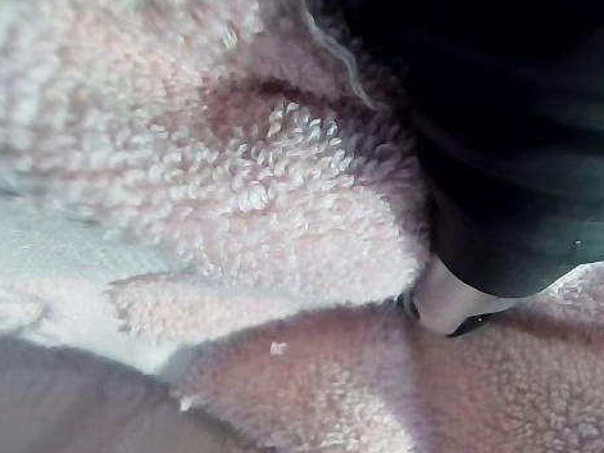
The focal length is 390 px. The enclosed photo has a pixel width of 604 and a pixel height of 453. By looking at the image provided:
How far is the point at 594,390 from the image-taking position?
66 millimetres

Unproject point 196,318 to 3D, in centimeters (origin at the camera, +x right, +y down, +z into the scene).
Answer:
(-2.2, 2.0, 8.4)

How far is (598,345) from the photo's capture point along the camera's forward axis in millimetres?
69

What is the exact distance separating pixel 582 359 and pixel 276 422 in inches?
2.54

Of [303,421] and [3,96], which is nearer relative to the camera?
[3,96]

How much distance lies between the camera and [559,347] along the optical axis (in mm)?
72

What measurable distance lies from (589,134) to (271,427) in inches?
3.10

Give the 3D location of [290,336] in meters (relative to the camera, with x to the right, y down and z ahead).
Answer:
(-0.002, 0.025, 0.085)

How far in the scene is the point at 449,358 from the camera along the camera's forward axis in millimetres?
79

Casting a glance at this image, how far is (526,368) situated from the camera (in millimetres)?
73

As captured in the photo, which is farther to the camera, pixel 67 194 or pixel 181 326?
pixel 181 326

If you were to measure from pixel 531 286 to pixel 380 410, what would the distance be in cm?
4.0

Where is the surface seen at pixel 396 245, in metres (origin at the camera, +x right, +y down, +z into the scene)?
(0.016, 0.003, 0.065)

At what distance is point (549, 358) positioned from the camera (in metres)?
0.072

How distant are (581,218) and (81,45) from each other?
0.076 m

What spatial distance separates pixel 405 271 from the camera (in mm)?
71

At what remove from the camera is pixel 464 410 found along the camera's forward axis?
7.5 cm

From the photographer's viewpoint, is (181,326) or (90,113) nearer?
(90,113)

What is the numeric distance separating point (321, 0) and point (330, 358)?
0.064m

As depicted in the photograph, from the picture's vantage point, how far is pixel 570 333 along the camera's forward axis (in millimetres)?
72
